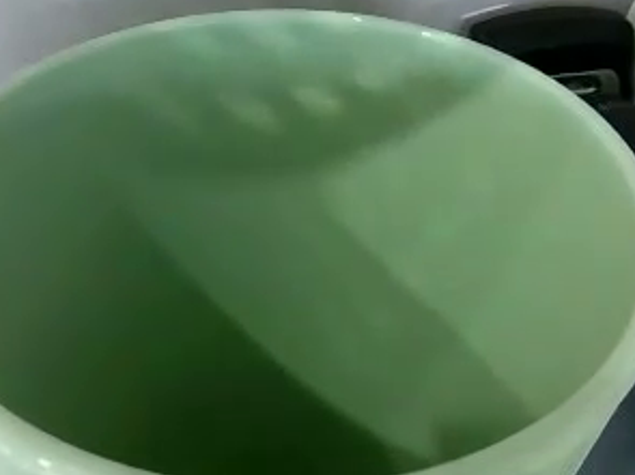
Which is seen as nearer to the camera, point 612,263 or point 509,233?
point 612,263

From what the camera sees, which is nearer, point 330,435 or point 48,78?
point 48,78

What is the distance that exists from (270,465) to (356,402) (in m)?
0.025

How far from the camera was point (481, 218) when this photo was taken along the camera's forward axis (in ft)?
0.363

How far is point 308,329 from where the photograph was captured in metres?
0.132

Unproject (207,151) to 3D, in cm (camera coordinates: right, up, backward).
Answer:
(-1.6, 1.3, -11.4)

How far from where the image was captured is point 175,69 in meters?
0.107

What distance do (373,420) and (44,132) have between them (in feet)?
0.249

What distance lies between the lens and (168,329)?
0.419 feet

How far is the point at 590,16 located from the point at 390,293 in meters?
0.068

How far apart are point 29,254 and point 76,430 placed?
3.3 centimetres

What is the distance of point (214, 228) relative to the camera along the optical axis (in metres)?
0.121

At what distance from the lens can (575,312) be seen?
94 mm

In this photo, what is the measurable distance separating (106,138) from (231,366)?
0.050m

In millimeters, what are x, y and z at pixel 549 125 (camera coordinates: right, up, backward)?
(31, 14, -99)

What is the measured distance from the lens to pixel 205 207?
0.119 m

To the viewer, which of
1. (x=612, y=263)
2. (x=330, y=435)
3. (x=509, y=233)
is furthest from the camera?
(x=330, y=435)

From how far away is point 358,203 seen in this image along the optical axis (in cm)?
11.9

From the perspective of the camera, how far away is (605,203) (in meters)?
0.089

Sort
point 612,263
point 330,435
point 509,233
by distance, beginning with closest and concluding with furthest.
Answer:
point 612,263
point 509,233
point 330,435

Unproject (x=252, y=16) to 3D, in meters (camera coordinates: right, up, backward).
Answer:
(-0.009, 0.031, -0.108)

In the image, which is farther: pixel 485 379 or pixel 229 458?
pixel 229 458

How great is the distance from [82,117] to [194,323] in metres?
0.043
